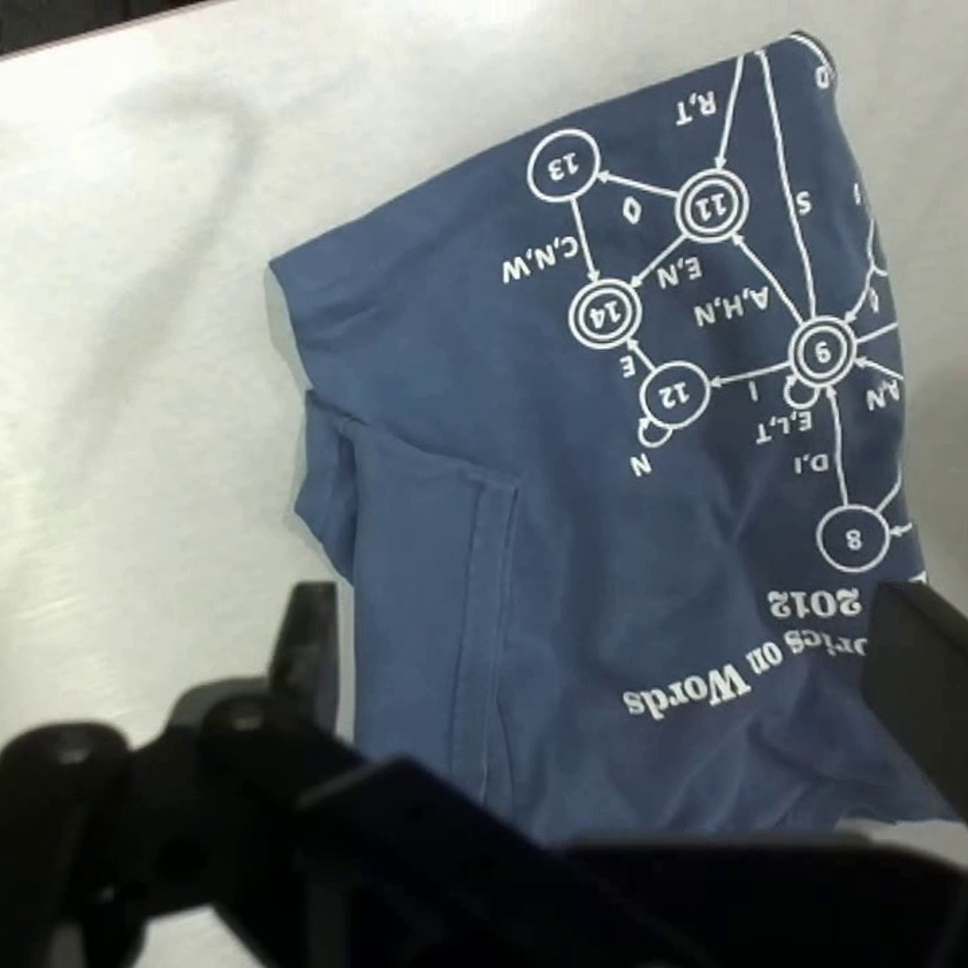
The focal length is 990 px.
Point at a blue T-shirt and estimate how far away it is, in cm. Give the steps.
Pixel: (604, 502)
Edges: (303, 484), (900, 422)
Apparent size = √((900 - 303)² + (484 - 422)²) = 600 px
Physical size ≈ 23.8 cm
Distance from the camera = focal length × physical size / apparent size = 990 × 23.8 / 600 = 39.3 cm
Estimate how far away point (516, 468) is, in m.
0.40
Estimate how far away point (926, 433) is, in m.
0.44
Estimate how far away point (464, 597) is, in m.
0.41
